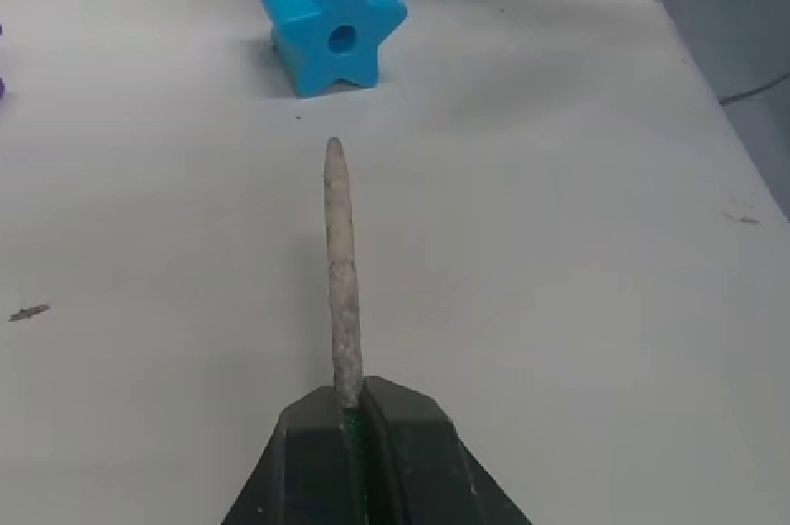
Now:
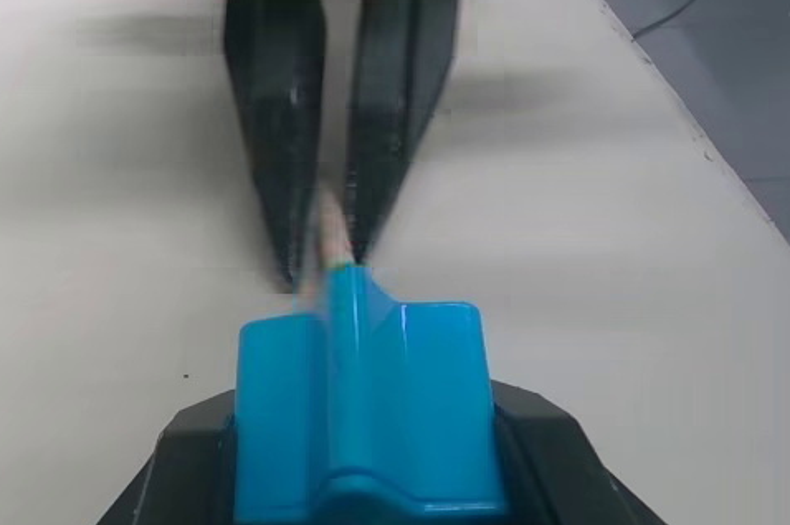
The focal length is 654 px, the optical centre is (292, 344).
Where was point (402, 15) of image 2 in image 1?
out of view
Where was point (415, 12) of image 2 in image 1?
out of view
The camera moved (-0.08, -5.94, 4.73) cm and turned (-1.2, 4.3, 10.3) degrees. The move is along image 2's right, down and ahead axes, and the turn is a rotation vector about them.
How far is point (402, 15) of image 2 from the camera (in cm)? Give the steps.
In image 1: out of view, so can't triangulate
Depth ≈ 11.3 cm
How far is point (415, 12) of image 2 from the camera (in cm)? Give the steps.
In image 1: out of view, so can't triangulate
Depth ≈ 11.2 cm
